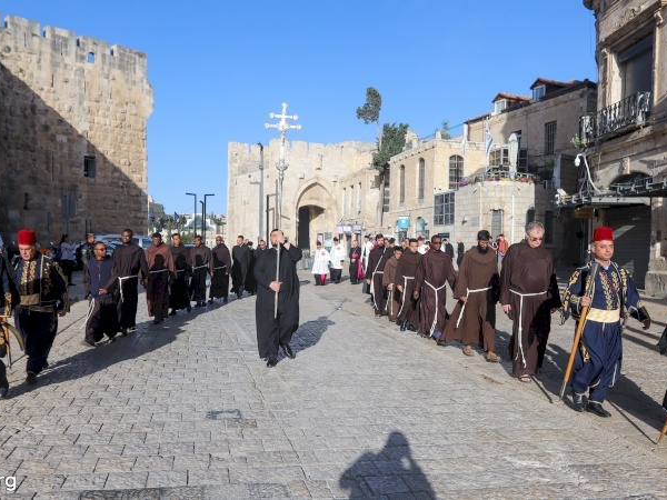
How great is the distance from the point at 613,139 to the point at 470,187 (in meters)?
9.84

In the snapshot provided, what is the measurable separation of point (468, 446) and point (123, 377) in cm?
375

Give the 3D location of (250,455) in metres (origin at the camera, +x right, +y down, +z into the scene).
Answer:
(-0.54, 1.34, 4.11)

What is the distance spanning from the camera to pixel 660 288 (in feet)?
50.8

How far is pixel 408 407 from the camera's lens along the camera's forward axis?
545cm

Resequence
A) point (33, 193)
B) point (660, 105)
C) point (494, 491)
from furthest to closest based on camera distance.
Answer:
point (33, 193)
point (660, 105)
point (494, 491)

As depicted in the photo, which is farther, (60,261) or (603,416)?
(60,261)

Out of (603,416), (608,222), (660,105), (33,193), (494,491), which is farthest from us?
(33,193)

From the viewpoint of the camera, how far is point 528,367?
683 centimetres

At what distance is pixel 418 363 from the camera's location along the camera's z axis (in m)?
7.68

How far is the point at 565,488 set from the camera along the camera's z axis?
3700mm

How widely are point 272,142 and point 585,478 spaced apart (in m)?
46.2

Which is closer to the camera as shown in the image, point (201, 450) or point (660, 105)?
point (201, 450)

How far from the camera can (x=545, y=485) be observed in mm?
3736

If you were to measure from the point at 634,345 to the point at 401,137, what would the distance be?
4771 centimetres

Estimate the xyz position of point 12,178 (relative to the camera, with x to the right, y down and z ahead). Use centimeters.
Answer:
(-1285, -287, 2484)

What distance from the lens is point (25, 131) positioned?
82.2ft

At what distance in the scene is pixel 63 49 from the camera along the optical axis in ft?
85.9

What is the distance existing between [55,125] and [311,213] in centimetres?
2893

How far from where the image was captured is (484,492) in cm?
360

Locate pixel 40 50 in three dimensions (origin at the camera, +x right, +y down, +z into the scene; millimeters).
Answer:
(-11995, -8163, 25418)

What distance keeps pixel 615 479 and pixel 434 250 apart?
6.46 m
